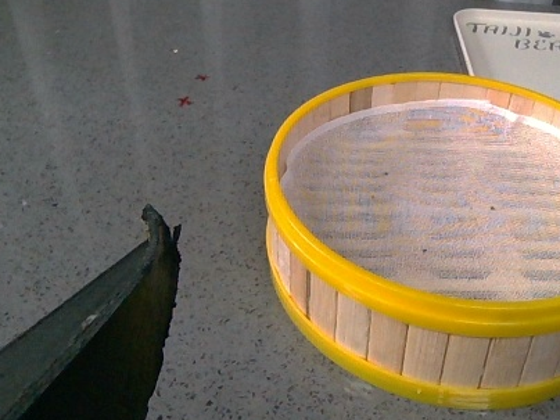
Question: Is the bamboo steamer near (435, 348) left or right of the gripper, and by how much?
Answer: 1.0 in right.

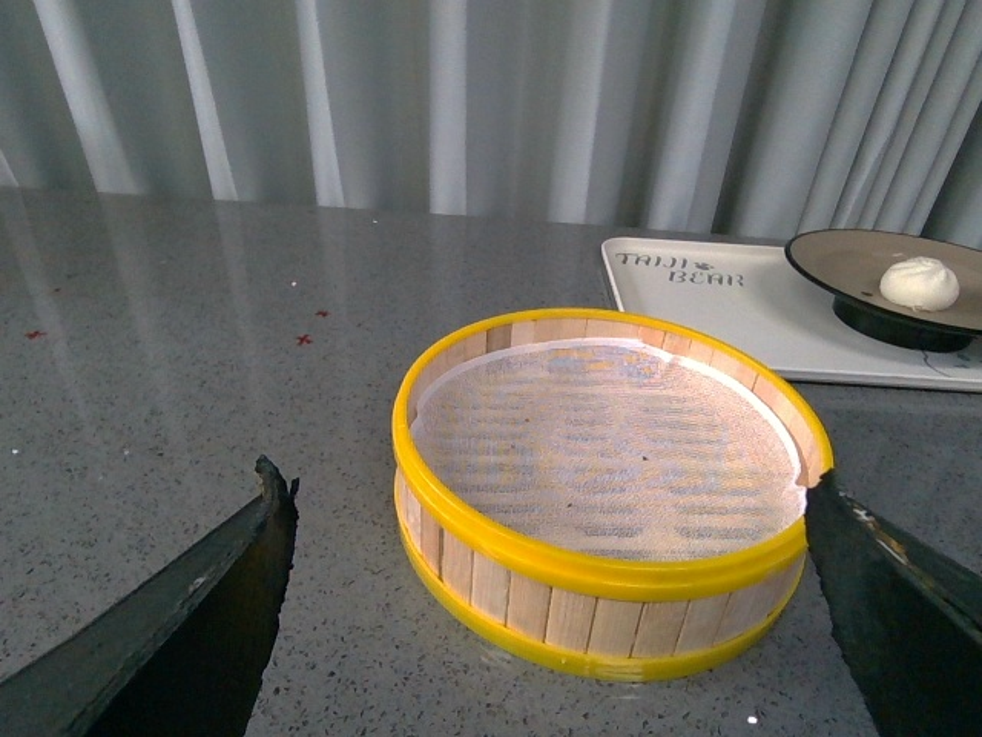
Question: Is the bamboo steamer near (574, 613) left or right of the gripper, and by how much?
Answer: 1.0 in right.

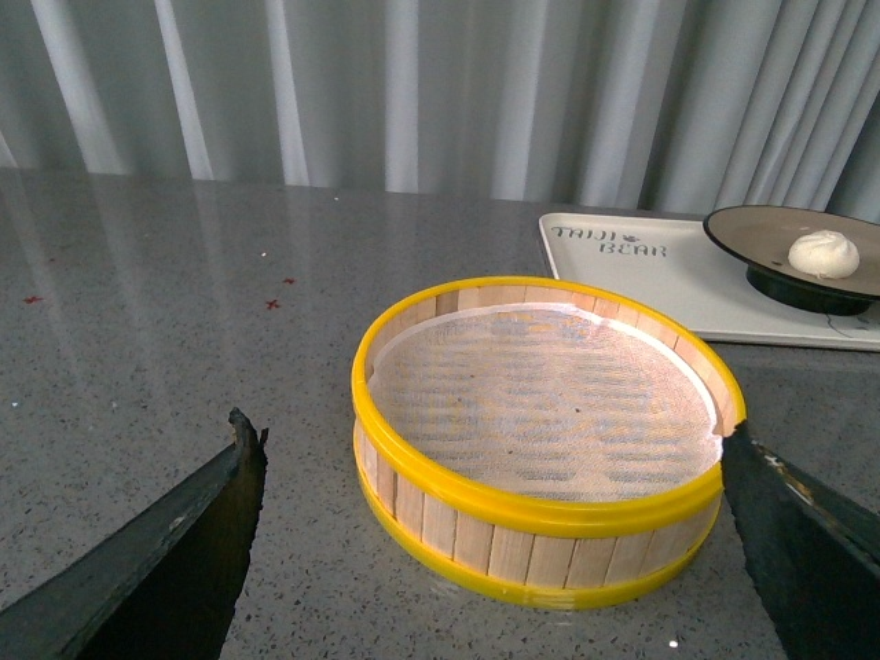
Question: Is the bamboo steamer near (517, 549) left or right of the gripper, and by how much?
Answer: 1.0 in right.

